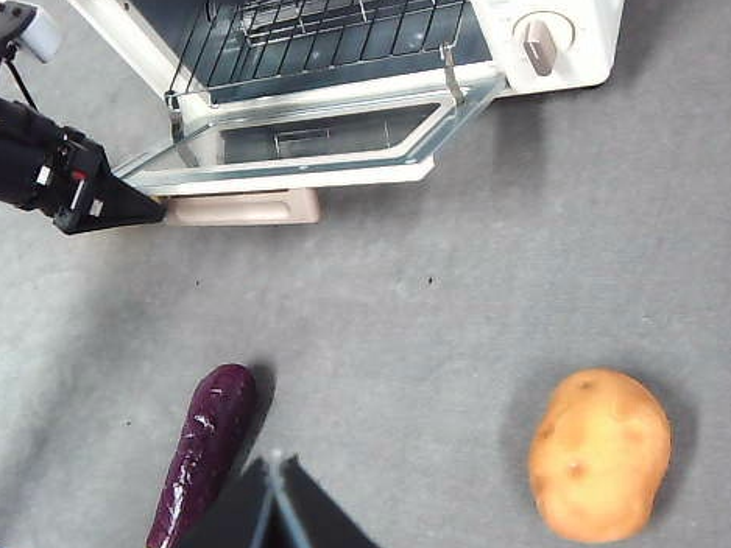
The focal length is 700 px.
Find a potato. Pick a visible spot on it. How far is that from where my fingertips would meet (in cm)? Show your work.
Where the fingertips would meet: at (280, 472), depth: about 13.4 cm
Potato: at (600, 453), depth: about 34.8 cm
Forward = object depth - fingertip depth = 34.8 - 13.4 = 21.4 cm
Right of the fingertips: about 15.8 cm
Down from the fingertips: about 3.2 cm
Distance = sqrt(forward^2 + right^2 + down^2) = sqrt(21.4^2 + 15.8^2 + 3.2^2) = 26.8 cm
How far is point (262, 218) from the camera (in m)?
0.554
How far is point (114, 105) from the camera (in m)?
0.805
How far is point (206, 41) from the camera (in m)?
0.631
